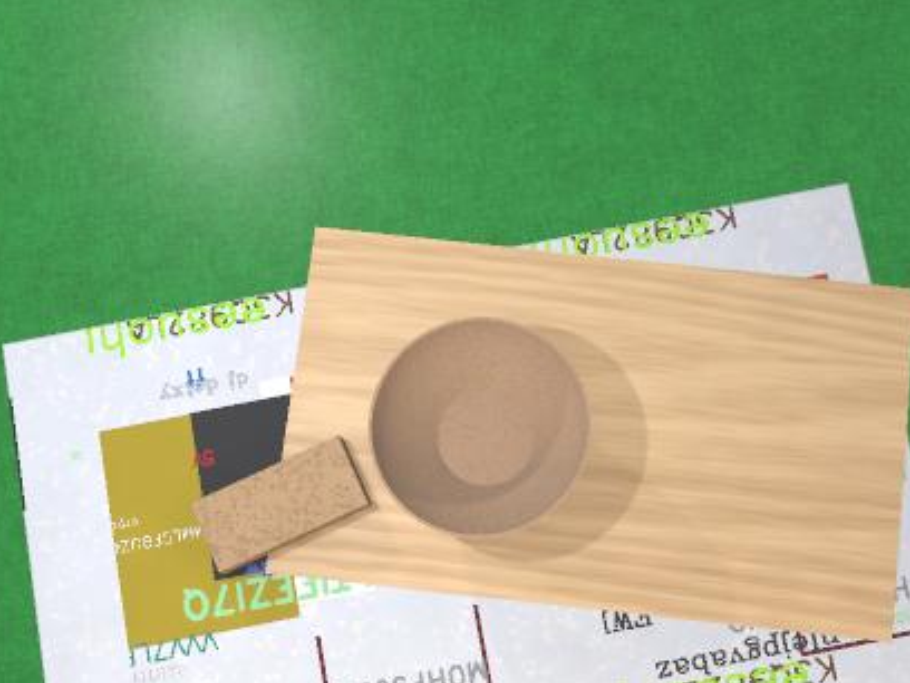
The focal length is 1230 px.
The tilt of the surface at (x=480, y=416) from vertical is 90 deg.
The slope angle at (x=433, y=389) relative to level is 48 deg.
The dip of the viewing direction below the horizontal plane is 77 deg.
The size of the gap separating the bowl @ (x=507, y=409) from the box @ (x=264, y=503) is 1.5 in.
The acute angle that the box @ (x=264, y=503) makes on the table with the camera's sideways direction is 24 deg.
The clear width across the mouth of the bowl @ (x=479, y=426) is 6.6 in.
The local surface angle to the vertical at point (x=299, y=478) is 90 deg.
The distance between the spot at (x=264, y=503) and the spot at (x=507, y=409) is 8.3 in.
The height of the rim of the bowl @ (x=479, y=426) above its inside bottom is 2.6 in.
